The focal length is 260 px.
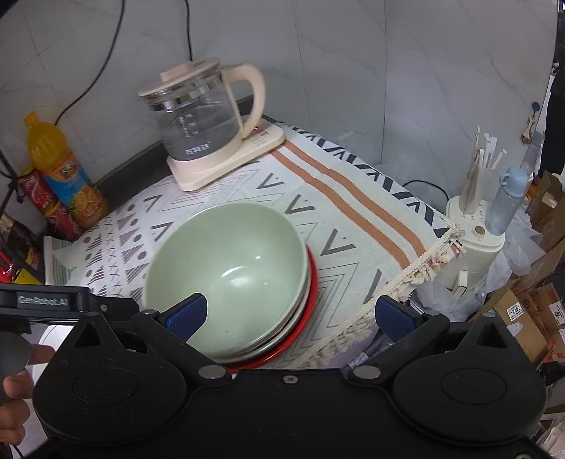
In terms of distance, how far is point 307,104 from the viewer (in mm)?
675

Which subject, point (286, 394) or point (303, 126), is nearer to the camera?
point (286, 394)

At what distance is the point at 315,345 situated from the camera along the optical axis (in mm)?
253

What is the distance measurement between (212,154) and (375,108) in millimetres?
700

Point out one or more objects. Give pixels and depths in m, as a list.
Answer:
- green bowl [226, 267]: 0.256 m

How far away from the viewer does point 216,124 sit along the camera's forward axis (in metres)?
0.381

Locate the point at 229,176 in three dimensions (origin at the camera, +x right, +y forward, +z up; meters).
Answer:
(-0.102, 0.432, 0.100)

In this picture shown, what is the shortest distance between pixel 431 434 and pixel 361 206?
0.331m

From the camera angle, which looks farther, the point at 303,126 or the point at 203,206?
the point at 303,126

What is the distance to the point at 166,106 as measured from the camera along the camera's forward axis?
1.081ft

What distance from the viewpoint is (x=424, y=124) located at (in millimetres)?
777

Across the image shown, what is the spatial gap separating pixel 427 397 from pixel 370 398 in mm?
13

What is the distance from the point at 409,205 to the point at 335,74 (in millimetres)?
536

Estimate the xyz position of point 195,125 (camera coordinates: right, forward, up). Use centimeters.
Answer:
(-14.3, 36.0, 16.7)

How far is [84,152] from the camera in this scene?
40.4 centimetres

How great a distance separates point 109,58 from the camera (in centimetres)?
32.0

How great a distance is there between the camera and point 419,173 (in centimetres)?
92.7
